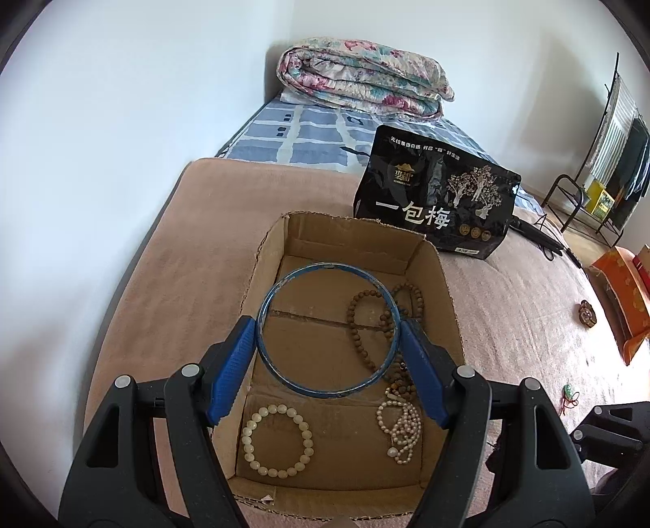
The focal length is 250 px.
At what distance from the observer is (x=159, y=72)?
215 millimetres

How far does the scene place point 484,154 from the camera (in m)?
0.903

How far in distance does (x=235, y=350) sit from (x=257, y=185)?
337mm

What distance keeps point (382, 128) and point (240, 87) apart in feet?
1.720

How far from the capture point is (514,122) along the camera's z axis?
122.6cm

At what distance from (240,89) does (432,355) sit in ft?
2.449

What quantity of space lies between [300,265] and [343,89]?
855mm

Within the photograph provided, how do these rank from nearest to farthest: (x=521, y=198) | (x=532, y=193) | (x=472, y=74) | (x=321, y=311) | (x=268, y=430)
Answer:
(x=268, y=430)
(x=321, y=311)
(x=521, y=198)
(x=472, y=74)
(x=532, y=193)

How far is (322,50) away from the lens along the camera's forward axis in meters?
0.683

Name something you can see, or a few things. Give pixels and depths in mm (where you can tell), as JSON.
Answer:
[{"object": "pink blanket", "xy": [195, 260], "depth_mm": 269}, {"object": "cream bead bracelet", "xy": [277, 442]}, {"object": "open cardboard box", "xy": [267, 247], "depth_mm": 228}, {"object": "folded quilt", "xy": [362, 81], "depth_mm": 810}, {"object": "white pearl string", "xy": [399, 426]}, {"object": "brown watch", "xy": [587, 317]}]

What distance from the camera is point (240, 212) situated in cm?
33.6

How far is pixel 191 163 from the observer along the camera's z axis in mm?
389

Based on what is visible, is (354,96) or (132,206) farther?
(354,96)

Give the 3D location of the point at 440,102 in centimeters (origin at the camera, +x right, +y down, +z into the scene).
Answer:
(49.0, -65.7, 84.8)

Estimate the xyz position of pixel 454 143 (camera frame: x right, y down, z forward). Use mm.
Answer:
(543, -476, 883)

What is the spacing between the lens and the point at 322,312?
0.248m

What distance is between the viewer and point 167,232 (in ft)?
0.947

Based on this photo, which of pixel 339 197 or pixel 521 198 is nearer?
pixel 339 197
